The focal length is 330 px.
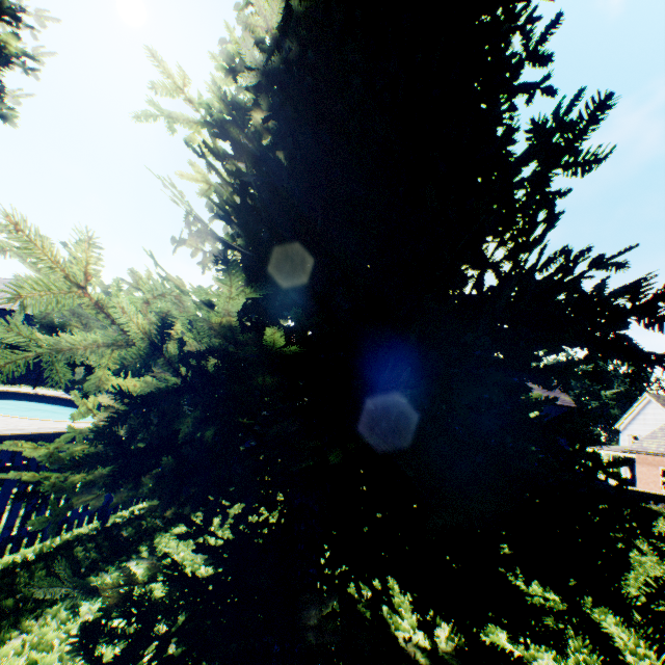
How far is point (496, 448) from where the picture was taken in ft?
7.16

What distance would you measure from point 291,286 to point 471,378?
1.85 m

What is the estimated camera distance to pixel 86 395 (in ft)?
6.45

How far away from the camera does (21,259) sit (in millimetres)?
1791

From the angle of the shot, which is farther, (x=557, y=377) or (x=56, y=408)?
(x=56, y=408)

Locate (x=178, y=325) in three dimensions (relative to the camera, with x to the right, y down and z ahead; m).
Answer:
(-0.83, -0.04, 1.80)

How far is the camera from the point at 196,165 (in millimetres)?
3494

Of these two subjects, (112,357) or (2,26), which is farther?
(2,26)

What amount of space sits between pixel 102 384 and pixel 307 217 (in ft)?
6.18

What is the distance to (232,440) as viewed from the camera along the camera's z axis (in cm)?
226

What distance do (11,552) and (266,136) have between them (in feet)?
17.6

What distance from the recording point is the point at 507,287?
156cm

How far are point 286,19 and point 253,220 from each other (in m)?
1.73

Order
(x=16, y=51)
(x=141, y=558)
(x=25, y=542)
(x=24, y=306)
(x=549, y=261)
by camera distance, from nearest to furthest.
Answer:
(x=549, y=261) < (x=24, y=306) < (x=141, y=558) < (x=25, y=542) < (x=16, y=51)

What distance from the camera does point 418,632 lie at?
3912mm

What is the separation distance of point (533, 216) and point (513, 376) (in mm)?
1120

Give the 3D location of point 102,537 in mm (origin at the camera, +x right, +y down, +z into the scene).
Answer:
(-3296, 2939, 4762)

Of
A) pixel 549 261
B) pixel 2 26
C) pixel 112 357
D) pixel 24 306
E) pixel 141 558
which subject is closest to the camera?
pixel 549 261

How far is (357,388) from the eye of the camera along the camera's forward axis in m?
2.26

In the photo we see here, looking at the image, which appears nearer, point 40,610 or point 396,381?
point 396,381

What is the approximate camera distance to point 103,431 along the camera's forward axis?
1203mm

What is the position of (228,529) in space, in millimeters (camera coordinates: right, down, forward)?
(-1837, 3463, 5848)

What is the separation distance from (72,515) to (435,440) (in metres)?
5.21
